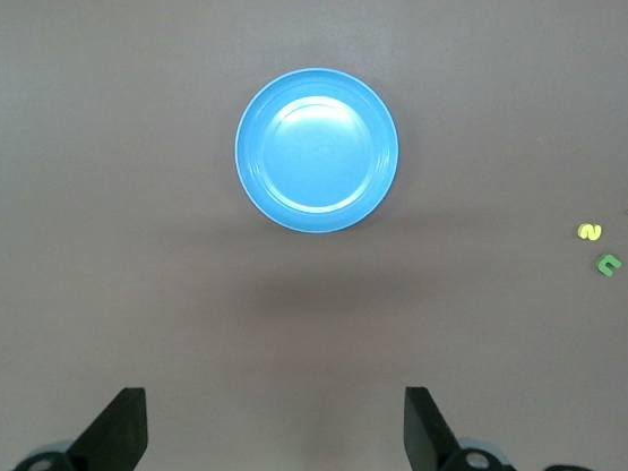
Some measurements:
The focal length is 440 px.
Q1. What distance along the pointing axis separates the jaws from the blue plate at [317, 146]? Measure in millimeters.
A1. 393

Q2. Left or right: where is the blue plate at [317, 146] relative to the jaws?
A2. right

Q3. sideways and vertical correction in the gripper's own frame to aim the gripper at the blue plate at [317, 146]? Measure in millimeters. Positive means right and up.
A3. 26, 133

